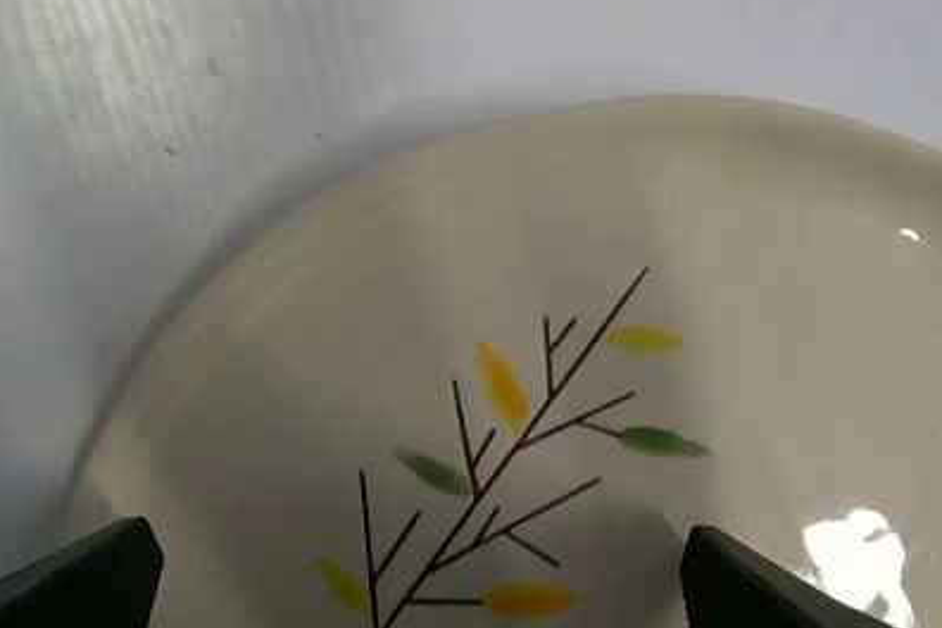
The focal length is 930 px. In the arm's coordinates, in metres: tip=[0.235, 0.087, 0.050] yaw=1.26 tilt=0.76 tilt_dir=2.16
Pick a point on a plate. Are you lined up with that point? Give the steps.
Plate: pixel (424, 443)
Spot straight below the gripper: (354, 487)
Offset right in the image ≈ 0.014 m
Offset up in the image ≈ 0.006 m
Image right, in the arm's axes = (cos(yaw), sin(yaw)) = (cos(1.26), sin(1.26)) = (0.306, 0.952)
Image up, in the arm's axes = (-sin(yaw), cos(yaw)) = (-0.952, 0.306)
Move = offset right × image right + offset up × image up = 0.014 × (0.306, 0.952) + 0.006 × (-0.952, 0.306) = (-0.001, 0.015) m
Goal = tip + move = (0.235, 0.087) + (-0.001, 0.015) = (0.234, 0.102) m
Length of the move = √((-0.001)² + 0.015²) = 0.015 m
Lined up (within 0.02 m)? 0.015 < 0.02, so yes
